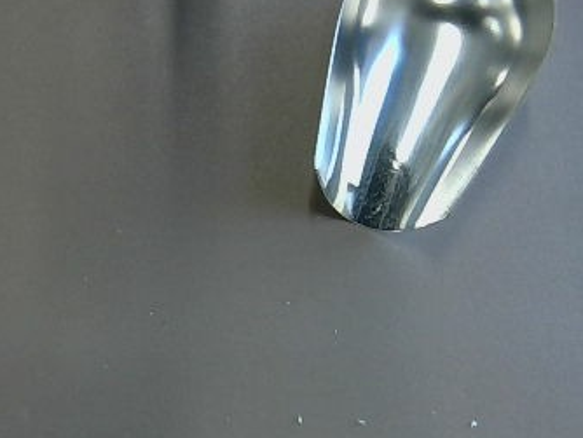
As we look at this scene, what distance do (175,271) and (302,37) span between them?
5.42 inches

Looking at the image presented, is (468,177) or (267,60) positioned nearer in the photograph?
(468,177)

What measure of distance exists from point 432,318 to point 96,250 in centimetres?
16.6

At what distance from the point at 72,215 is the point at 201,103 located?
0.087 metres

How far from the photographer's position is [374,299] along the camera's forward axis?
0.396 metres

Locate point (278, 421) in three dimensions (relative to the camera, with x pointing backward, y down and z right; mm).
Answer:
(-380, 95, -6)

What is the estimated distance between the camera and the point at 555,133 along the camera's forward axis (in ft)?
1.381

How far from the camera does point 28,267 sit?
0.385 metres

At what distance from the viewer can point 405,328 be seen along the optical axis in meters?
0.394

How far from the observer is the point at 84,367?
0.377 metres

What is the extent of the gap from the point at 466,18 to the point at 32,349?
263 mm

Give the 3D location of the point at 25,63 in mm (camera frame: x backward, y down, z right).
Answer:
(-407, -81, -137)

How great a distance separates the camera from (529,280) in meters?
0.404

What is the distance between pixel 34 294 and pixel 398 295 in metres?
0.177

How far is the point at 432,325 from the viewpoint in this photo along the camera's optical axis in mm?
395

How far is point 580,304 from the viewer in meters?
0.403

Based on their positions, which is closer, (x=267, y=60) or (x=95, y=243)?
(x=95, y=243)

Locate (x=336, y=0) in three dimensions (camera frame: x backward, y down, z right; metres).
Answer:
(-0.428, -0.113, 0.022)

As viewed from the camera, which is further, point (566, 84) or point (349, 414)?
point (566, 84)

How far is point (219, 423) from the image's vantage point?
0.377 meters

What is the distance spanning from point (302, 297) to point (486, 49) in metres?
0.146
